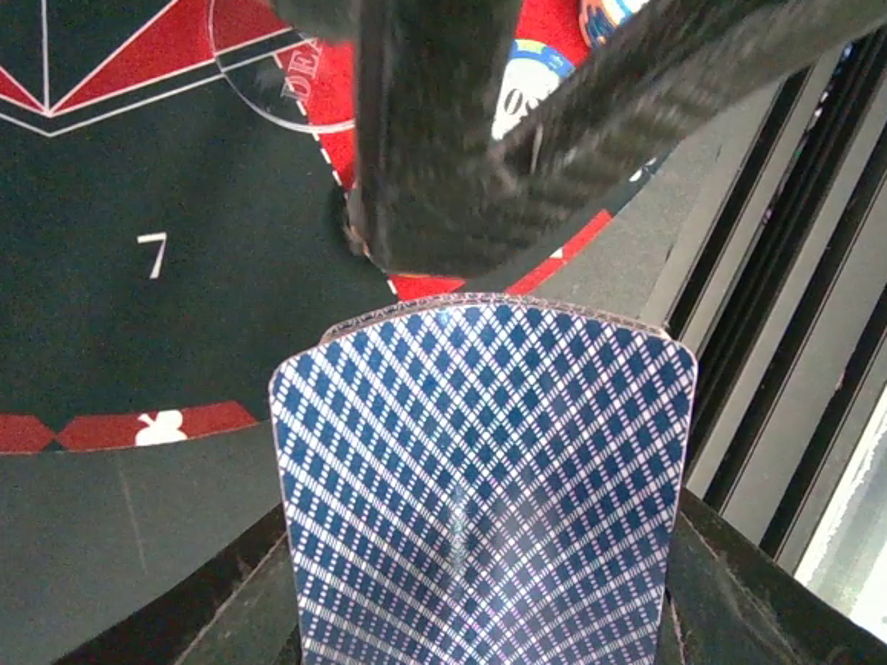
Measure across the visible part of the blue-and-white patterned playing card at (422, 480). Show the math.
True size ≈ 5.1 cm
Opposite edges: (281, 480), (679, 480)
Apparent size = 679 − 281 = 398 px
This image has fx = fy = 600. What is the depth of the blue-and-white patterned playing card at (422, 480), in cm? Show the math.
Depth = focal length × true size ÷ apparent size = 600 × 5.1 ÷ 398 = 7.7 cm
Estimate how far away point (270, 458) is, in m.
0.191
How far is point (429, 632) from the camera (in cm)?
8.6
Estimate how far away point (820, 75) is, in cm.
21.8
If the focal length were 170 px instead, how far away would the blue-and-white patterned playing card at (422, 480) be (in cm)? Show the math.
Depth = focal length × true size ÷ apparent size = 170 × 5.1 ÷ 398 = 2.2 cm
